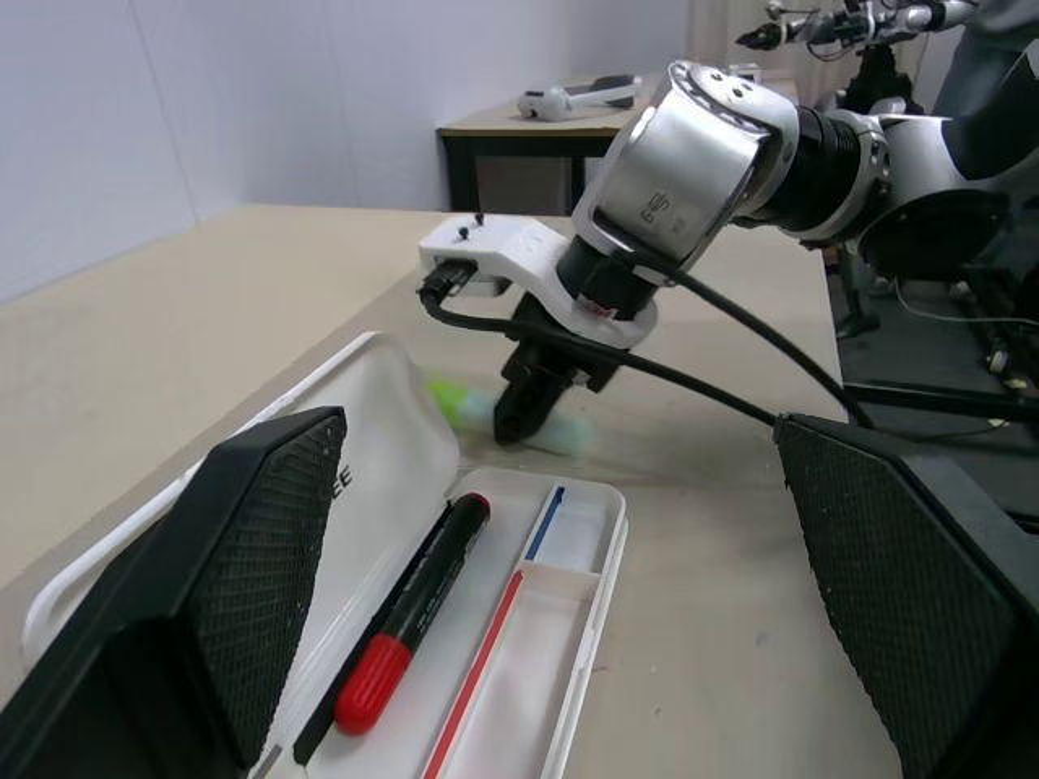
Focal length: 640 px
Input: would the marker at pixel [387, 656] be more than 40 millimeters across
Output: No
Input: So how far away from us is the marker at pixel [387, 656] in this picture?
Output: It's about 237 millimeters away.
